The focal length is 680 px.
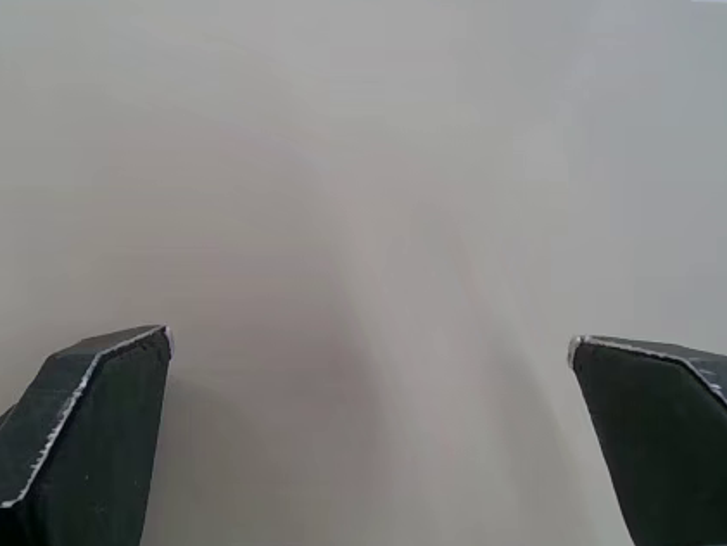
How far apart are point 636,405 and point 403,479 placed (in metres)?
0.038

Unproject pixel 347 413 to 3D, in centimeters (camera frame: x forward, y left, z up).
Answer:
(11.1, 0.3, -2.3)

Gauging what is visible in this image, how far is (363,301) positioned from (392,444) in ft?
0.092

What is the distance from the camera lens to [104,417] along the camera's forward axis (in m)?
0.070

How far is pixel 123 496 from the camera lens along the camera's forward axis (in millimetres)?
75

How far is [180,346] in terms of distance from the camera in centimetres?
10.4

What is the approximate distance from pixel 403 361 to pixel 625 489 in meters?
0.044

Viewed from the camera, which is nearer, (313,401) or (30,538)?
(30,538)

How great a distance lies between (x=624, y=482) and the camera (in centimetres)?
8.9

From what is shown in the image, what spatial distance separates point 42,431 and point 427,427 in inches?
2.69

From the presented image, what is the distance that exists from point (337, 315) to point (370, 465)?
28mm

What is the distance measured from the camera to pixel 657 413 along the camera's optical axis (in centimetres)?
8.1

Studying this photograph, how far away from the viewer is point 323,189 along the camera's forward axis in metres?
0.138

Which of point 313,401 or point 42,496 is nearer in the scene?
point 42,496

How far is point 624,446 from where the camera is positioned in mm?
89

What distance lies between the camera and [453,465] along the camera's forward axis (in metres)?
0.112

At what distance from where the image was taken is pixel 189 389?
0.101 metres

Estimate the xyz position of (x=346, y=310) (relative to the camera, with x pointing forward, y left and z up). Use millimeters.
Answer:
(123, 3, -7)

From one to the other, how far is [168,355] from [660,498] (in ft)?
0.222

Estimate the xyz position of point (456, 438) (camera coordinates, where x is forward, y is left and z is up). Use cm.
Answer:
(11.5, -1.6, -2.8)
